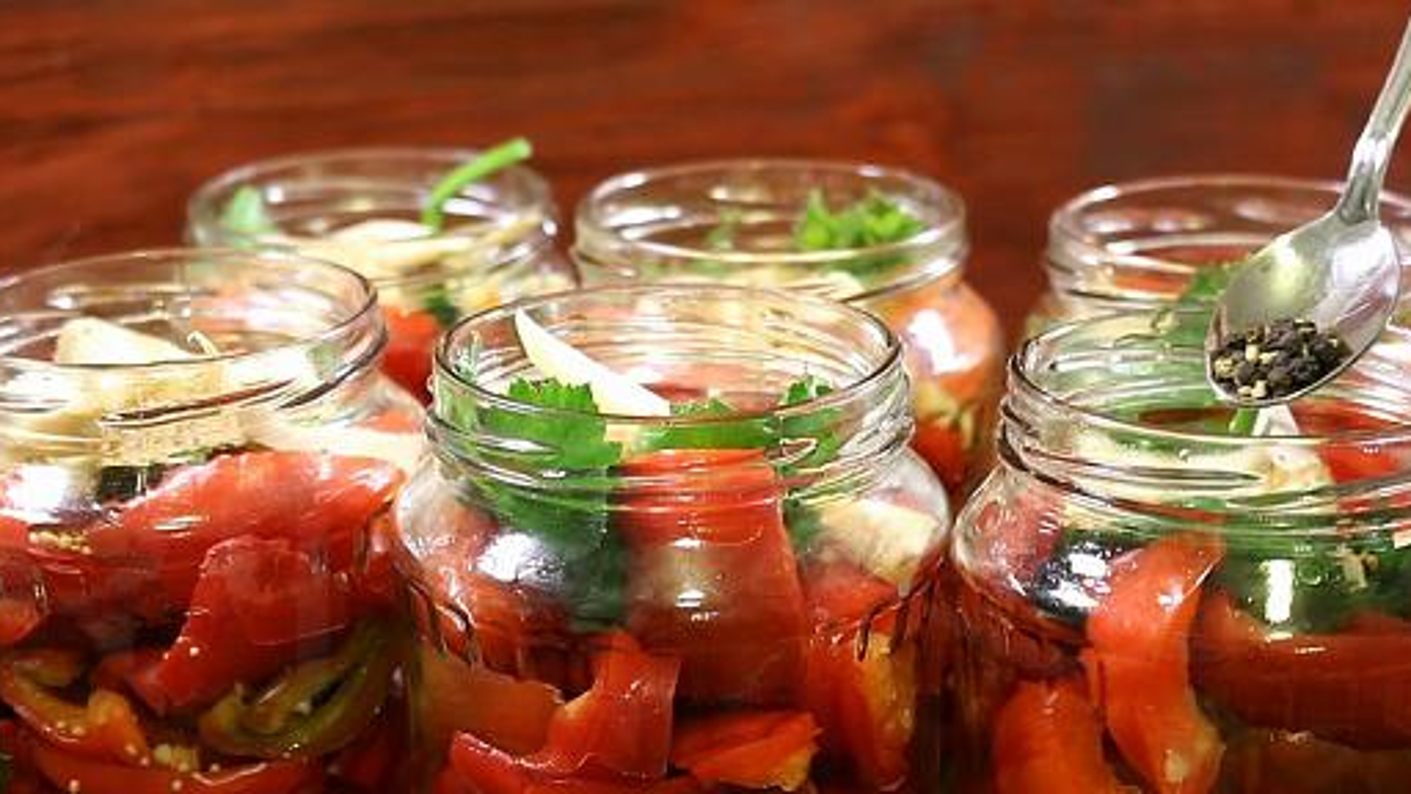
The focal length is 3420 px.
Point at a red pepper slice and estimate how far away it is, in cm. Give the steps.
Pixel: (238, 511)
Opposite edges: (89, 550), (400, 472)
Span in pixels = √((400 − 89)² + (550 − 472)²) = 321 px
Physical span ≈ 5.2 cm
Depth = focal length × physical span / span in pixels = 3420 × 5.2 / 321 = 55.4 cm
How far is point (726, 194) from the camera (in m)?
0.702
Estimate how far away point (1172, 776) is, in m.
0.515
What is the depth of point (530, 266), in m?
0.683
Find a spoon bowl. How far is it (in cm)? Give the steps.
Pixel: (1313, 293)
Opposite edges: (1208, 362), (1395, 241)
Span in pixels = √((1395 − 1208)² + (362 − 241)²) = 223 px
Physical span ≈ 3.7 cm
Depth = focal length × physical span / span in pixels = 3420 × 3.7 / 223 = 56.7 cm
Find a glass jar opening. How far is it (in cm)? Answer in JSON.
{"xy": [1266, 467], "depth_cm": 51.8}
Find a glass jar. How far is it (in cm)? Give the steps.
Pixel: (866, 277)
Opposite edges: (613, 177), (998, 359)
Span in pixels = √((998 − 613)² + (359 − 177)²) = 426 px
Physical span ≈ 8.1 cm
Depth = focal length × physical span / span in pixels = 3420 × 8.1 / 426 = 65.0 cm
